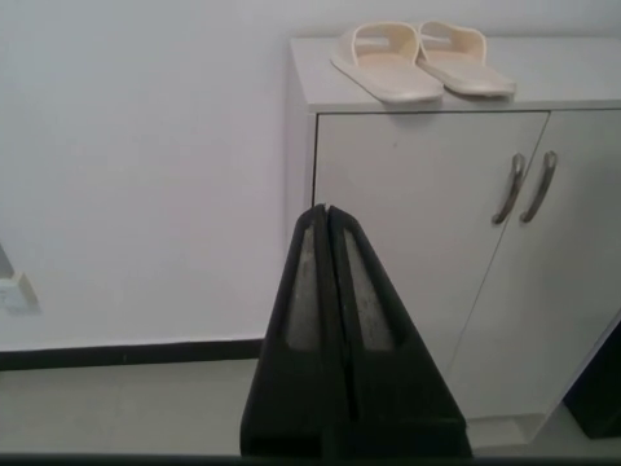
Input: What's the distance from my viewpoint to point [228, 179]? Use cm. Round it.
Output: Point [228, 179] lies at roughly 84 cm from the camera.
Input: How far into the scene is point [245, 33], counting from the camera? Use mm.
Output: The camera sees point [245, 33] at a depth of 696 mm.
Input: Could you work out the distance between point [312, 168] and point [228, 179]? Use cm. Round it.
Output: The actual distance between point [312, 168] and point [228, 179] is close to 38 cm.
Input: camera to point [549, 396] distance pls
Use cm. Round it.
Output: Looking through the camera, point [549, 396] is about 92 cm away.
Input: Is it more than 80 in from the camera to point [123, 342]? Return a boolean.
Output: false
